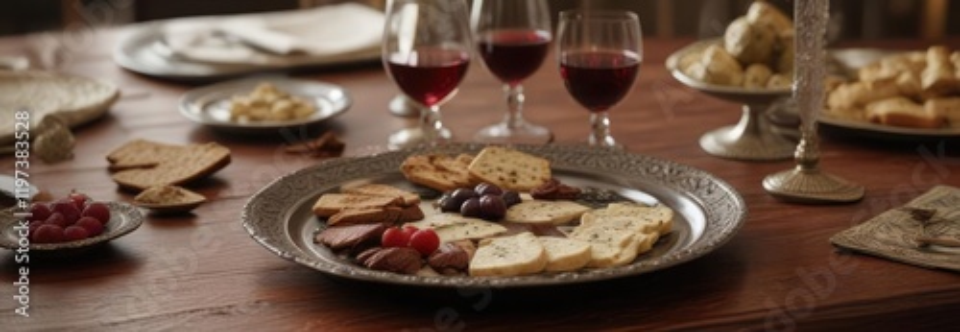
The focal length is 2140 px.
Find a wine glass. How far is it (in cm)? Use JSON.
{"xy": [600, 62], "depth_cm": 185.7}
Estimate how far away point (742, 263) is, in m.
1.62
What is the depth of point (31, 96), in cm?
211.7
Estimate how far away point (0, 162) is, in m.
1.92
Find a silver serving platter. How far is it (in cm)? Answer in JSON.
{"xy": [569, 164], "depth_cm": 182.0}
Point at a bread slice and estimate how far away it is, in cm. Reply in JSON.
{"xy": [166, 164], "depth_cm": 187.0}
